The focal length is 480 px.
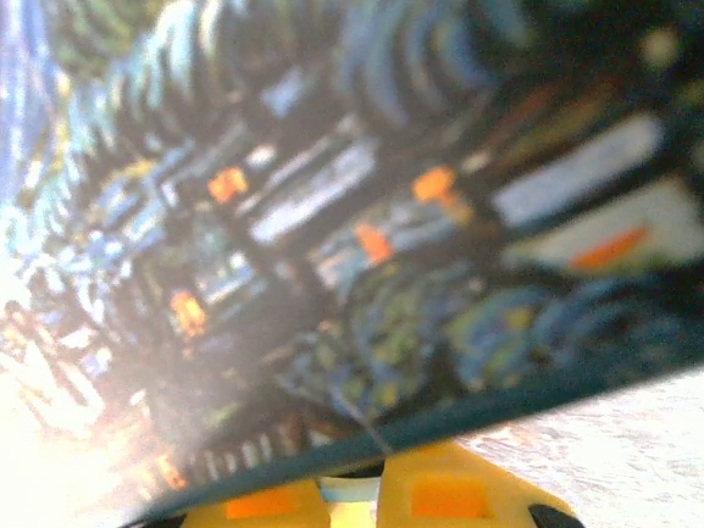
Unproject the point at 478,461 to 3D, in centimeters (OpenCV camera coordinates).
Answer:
(2.0, 3.1, 7.4)

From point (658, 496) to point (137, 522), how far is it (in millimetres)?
144

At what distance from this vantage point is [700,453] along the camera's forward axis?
0.120 metres

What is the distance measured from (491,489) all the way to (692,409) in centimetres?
8.0

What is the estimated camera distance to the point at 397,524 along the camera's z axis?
0.059 meters

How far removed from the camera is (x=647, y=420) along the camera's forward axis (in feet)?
0.410

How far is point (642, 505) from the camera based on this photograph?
141 millimetres

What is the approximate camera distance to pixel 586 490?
15.3 cm

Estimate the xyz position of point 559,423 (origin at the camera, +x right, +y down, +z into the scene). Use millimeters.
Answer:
(64, 49, 145)

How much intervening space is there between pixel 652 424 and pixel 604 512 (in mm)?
47

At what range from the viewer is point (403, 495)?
0.065 metres

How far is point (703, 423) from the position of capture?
0.379 feet

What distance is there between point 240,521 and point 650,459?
0.123m

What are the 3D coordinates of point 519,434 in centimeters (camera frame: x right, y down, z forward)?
(5.6, 5.7, 15.8)

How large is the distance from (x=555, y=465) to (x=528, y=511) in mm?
110

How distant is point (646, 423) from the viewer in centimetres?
12.6

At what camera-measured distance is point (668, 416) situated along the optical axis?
12.0 cm
